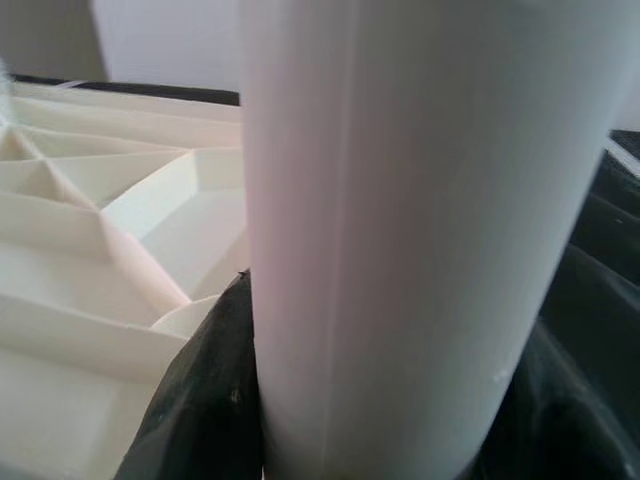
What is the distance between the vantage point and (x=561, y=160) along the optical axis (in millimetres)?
49

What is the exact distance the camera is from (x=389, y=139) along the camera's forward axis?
0.046 meters

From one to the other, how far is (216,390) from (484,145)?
47 mm

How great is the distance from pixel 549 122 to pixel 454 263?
0.020m

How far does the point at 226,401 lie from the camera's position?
0.182 feet

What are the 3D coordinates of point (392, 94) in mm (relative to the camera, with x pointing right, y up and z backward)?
(8, 16, -45)

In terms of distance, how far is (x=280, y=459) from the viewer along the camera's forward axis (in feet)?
0.204

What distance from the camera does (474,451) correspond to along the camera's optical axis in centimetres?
6.0

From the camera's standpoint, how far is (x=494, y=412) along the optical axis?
5.9 centimetres

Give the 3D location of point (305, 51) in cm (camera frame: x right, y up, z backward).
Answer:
(-0.2, 2.1, -4.5)

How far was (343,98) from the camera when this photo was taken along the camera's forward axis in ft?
0.151

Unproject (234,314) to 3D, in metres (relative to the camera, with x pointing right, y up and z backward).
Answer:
(-0.014, -0.013, -0.067)

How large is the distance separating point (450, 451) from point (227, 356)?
0.114ft

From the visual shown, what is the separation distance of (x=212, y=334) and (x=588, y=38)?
0.062m

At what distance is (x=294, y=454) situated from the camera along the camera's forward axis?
0.060m

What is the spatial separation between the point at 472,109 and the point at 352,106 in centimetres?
1.3

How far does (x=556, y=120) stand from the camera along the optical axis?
0.151 feet
